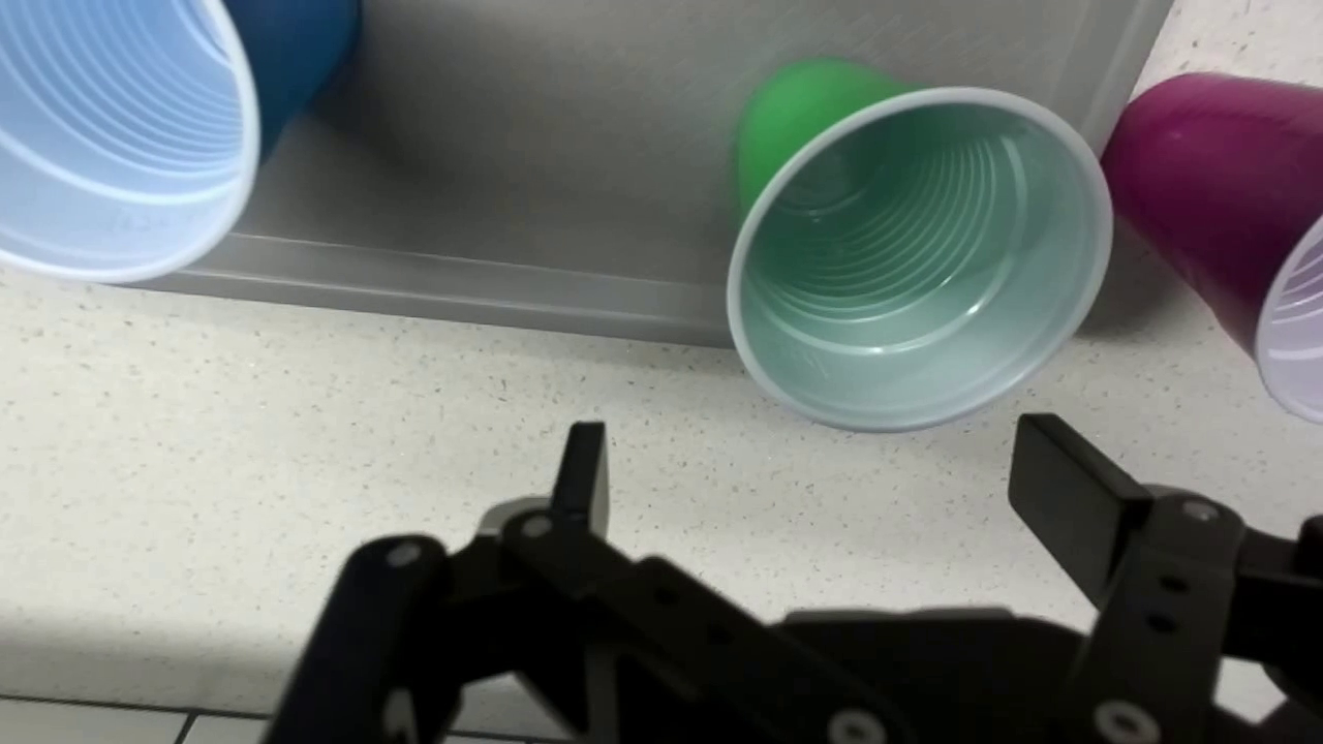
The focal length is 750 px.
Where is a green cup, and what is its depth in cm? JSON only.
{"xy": [916, 258], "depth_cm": 24.8}
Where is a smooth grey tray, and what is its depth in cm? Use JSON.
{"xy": [536, 187], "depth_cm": 28.8}
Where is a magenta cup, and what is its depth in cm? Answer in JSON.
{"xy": [1221, 197], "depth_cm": 22.5}
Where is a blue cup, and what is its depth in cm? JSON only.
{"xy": [155, 124], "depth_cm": 21.4}
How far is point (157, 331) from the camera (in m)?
0.32
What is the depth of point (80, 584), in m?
0.40
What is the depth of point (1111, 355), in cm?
34.7
